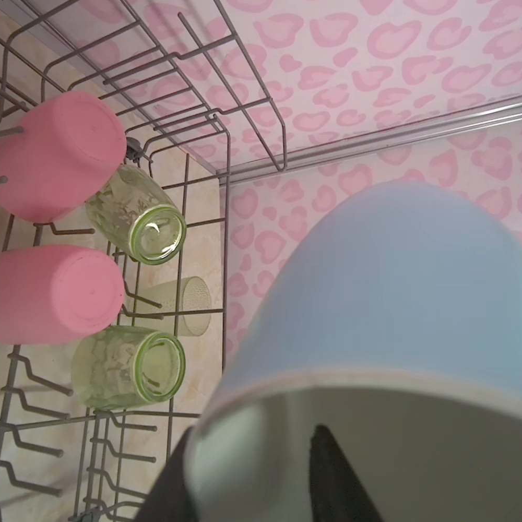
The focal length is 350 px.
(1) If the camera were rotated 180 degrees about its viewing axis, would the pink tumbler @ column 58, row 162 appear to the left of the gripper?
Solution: no
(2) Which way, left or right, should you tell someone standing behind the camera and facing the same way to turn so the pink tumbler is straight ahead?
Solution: left
